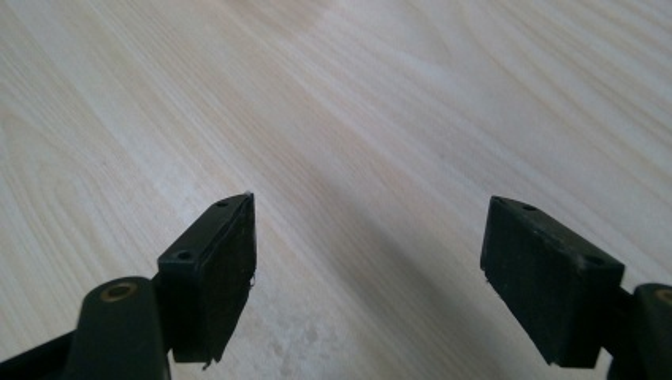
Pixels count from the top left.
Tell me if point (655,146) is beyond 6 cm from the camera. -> Yes.
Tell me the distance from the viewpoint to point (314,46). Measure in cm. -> Around 15.9 cm.
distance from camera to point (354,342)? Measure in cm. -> Around 13.4 cm.
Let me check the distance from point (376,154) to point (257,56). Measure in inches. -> Around 2.9 in.
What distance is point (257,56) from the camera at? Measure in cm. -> Around 16.2 cm.
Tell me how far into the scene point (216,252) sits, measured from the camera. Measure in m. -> Around 0.071 m.
